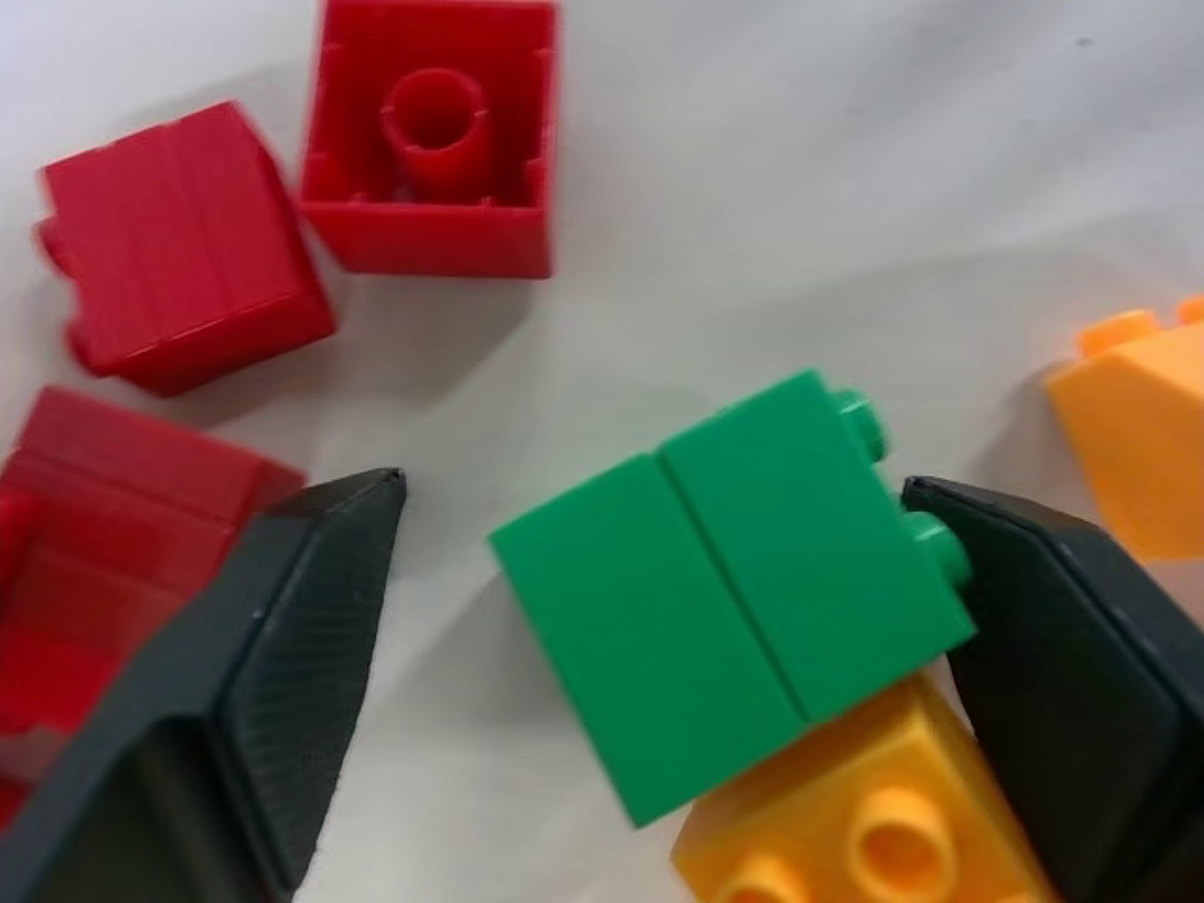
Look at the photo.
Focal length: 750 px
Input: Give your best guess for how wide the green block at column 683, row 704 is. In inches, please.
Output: 0.7 inches.
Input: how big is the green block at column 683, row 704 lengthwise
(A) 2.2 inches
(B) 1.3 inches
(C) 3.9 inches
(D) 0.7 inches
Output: B
